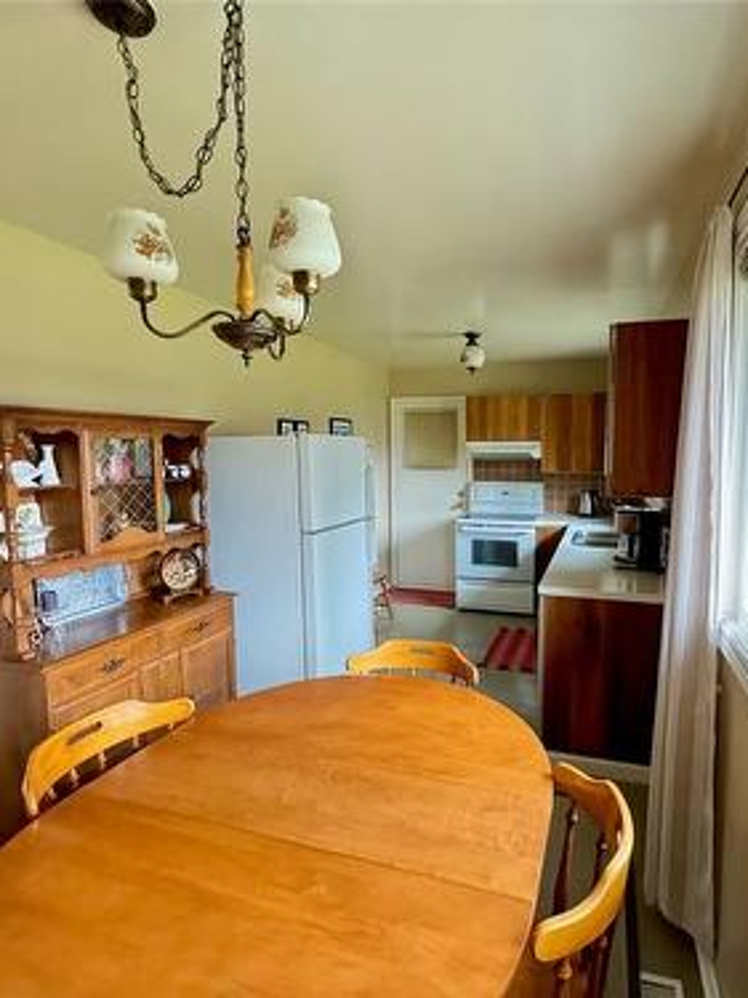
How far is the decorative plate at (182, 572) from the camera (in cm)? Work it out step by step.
Edge pixels: (179, 549), (179, 595)
Real size ≈ 22.9 cm
Size in the image = 595 − 549 = 46 px
Focal length ≈ 560 px
Depth = focal length × real size ÷ size in the image = 560 × 22.9 ÷ 46 = 278.8 cm
